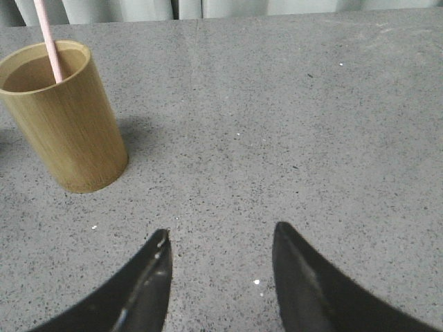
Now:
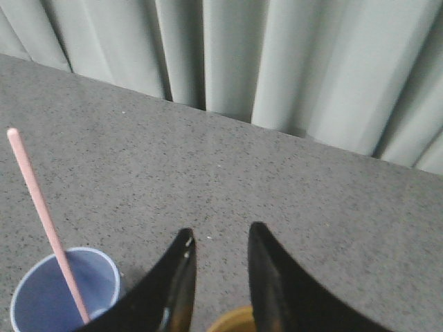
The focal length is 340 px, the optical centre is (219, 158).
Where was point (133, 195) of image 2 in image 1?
out of view
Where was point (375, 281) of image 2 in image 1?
[176, 80]
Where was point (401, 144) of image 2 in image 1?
out of view
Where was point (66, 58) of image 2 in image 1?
out of view
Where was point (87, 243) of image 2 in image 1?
out of view
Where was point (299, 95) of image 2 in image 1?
out of view
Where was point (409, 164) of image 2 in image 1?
[198, 17]
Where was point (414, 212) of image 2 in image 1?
[202, 40]
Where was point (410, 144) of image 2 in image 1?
out of view
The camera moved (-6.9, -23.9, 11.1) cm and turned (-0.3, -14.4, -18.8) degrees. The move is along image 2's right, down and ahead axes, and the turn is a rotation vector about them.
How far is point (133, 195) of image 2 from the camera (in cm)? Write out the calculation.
Same point in image 1: out of view, so can't triangulate
Depth by eye ≈ 44.8 cm
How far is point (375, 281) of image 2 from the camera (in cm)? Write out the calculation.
Same point in image 1: (176, 80)
Lens distortion: small
Corrected for the turn = (176, 80) rotated by (0.3, 14.4, 18.8) degrees = (289, 82)
Parallax in y = 82 − 281 = -199 px
Pixels from centre = 82 − 158 = -76 px
Depth = (focal length × move down − pixels from centre × move ahead) ÷ parallax = (340 × (-23.9) − (-76) × 11.1) ÷ (-199) = (-8126 − (-843.6)) ÷ (-199) = -7282.4 ÷ (-199) = 36.6 cm
